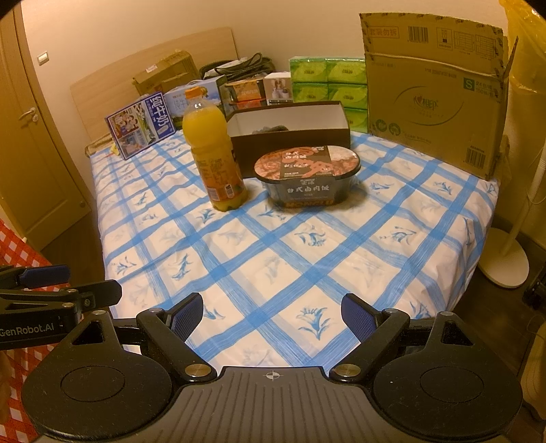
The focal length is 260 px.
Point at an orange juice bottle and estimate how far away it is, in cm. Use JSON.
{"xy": [213, 153], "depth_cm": 47.0}
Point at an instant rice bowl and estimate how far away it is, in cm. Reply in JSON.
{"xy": [307, 175], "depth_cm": 44.9}
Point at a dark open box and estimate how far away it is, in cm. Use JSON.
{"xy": [290, 143], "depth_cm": 54.9}
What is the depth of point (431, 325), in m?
0.08
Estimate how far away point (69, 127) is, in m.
1.26
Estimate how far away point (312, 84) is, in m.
0.73
